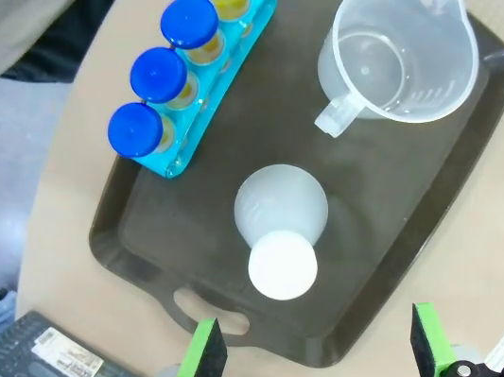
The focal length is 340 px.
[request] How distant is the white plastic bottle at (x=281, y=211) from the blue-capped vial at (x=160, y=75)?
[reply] 11.5 centimeters
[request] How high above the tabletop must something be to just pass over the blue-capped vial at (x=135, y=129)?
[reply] 11.8 centimeters
